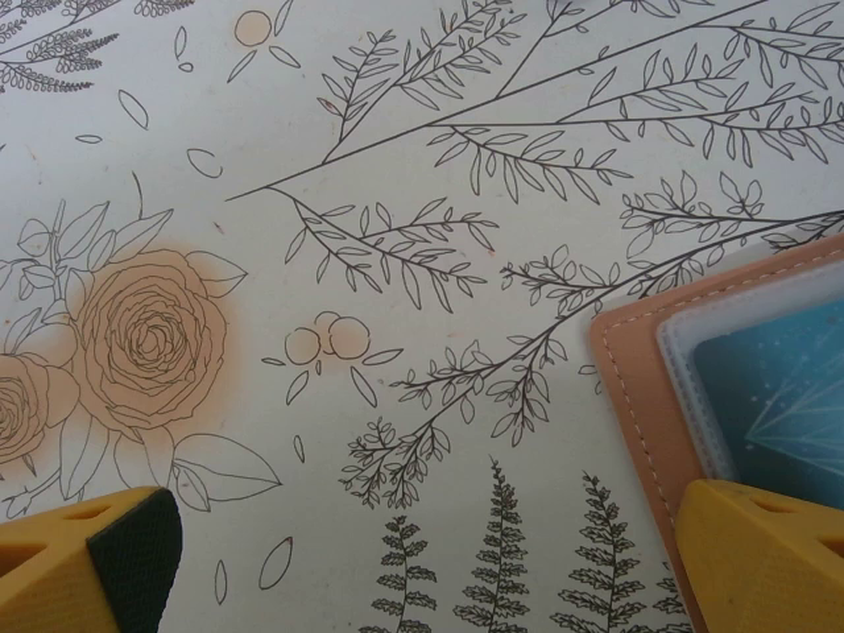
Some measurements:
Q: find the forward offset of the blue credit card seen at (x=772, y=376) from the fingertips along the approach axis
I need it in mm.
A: 9 millimetres
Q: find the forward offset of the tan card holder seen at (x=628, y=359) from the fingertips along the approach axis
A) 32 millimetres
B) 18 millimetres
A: B) 18 millimetres
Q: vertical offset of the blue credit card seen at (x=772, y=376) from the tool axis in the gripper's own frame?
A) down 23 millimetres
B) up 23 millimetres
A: B) up 23 millimetres
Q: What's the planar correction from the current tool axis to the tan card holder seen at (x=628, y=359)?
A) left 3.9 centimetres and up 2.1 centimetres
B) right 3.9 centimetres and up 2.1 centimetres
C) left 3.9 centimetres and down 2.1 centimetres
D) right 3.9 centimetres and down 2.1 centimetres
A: B) right 3.9 centimetres and up 2.1 centimetres
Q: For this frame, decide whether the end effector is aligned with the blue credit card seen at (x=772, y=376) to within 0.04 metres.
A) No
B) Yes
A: A) No
